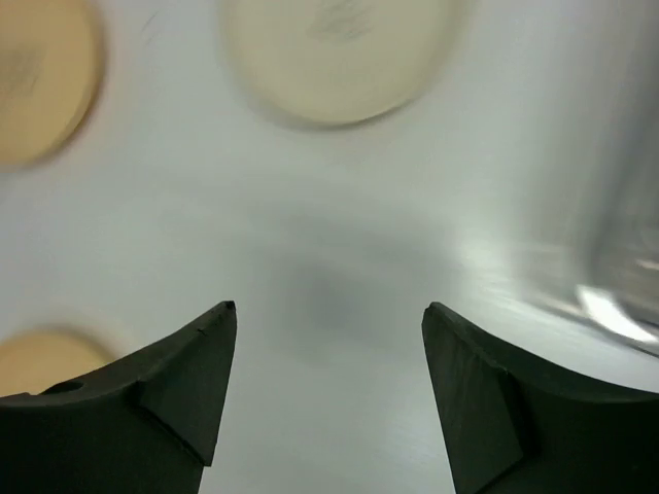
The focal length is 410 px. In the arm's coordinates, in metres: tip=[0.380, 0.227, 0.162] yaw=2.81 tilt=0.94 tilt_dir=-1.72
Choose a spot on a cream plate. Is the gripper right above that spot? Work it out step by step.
Cream plate: pixel (340, 53)
Where the gripper would land: (386, 291)
Error right in the image ≈ -0.034 m
Error up in the image ≈ 0.196 m
Image right, in the arm's axes = (cos(yaw), sin(yaw)) = (cos(2.81), sin(2.81)) = (-0.946, 0.326)
Image up, in the arm's axes = (-sin(yaw), cos(yaw)) = (-0.326, -0.946)
Move = error right × image right + error up × image up = -0.034 × (-0.946, 0.326) + 0.196 × (-0.326, -0.946) = (-0.032, -0.197) m
New position = tip + move = (0.380, 0.227) + (-0.032, -0.197) = (0.348, 0.030) m
Length of the move = √((-0.032)² + (-0.197)²) = 0.200 m
Lined up (within 0.02 m)? 0.200 ≥ 0.02, so no
